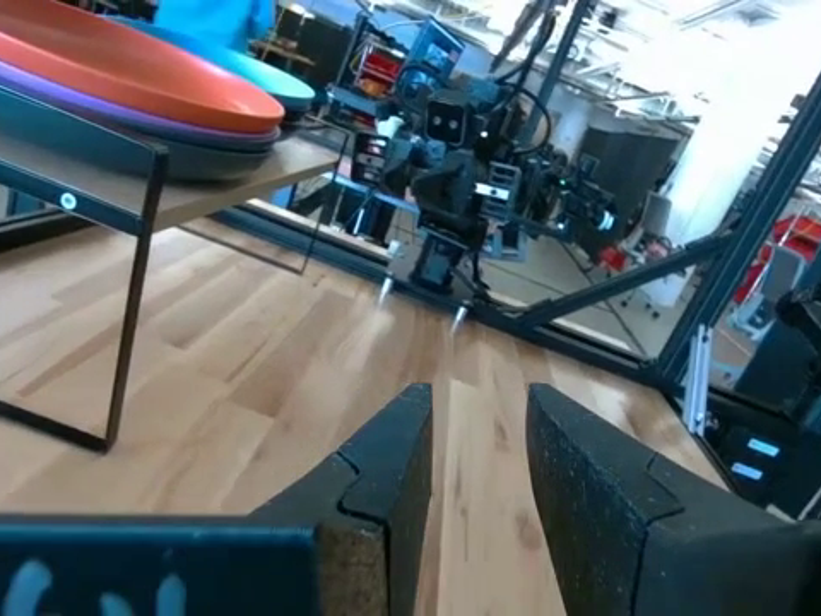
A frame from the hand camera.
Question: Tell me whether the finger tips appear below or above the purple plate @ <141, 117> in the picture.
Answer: below

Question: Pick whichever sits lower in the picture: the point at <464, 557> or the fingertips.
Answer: the point at <464, 557>

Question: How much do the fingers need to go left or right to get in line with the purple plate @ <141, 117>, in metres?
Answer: 0.174 m to the left

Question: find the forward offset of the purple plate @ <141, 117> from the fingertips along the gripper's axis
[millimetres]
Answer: approx. 225 mm

